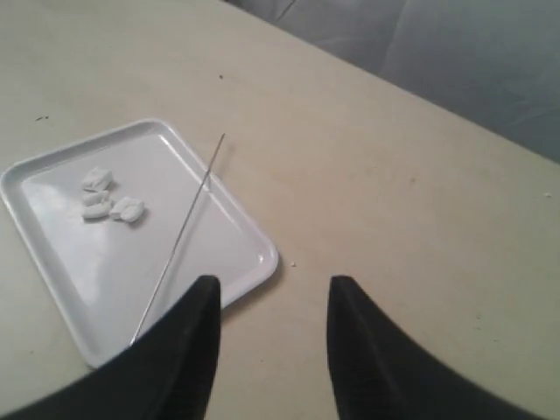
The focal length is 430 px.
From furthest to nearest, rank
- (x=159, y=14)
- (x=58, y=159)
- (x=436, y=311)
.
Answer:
(x=159, y=14) → (x=58, y=159) → (x=436, y=311)

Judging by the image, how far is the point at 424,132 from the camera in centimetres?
63.4

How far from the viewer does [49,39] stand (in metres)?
0.623

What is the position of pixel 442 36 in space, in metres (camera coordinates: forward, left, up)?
(0.744, -0.280, 0.266)

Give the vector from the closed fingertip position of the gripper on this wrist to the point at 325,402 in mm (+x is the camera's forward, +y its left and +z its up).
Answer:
(244, -39, -144)

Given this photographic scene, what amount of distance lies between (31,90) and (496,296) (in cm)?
59.9

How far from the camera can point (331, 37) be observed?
2.877ft

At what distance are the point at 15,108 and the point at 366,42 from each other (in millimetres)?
607

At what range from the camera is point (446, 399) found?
0.064m

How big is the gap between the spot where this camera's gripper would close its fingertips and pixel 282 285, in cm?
31.4

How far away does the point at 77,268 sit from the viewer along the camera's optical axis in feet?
1.316

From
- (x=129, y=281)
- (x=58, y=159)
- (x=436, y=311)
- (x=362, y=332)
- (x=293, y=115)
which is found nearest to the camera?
(x=362, y=332)

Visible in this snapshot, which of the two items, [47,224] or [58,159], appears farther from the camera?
[58,159]

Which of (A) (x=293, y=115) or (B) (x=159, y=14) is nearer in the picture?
(A) (x=293, y=115)

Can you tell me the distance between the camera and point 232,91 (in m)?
0.617

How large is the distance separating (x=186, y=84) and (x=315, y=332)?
386mm

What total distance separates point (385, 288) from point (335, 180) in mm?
150

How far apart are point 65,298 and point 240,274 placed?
15.6 cm

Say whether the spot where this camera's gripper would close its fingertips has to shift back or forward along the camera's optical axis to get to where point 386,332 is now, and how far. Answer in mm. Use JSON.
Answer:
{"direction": "back", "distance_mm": 33}

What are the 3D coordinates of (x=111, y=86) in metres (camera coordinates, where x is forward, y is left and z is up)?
(0.580, 0.223, 0.141)

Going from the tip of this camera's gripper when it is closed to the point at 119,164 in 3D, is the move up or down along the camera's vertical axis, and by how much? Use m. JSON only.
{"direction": "up", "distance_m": 0.063}

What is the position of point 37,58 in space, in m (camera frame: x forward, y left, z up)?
(0.592, 0.329, 0.182)

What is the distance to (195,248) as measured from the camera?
0.436 m

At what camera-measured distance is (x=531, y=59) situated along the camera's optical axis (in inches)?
27.21

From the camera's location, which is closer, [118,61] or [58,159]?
[58,159]

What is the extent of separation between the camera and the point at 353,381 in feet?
0.294

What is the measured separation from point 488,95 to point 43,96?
69.7 cm
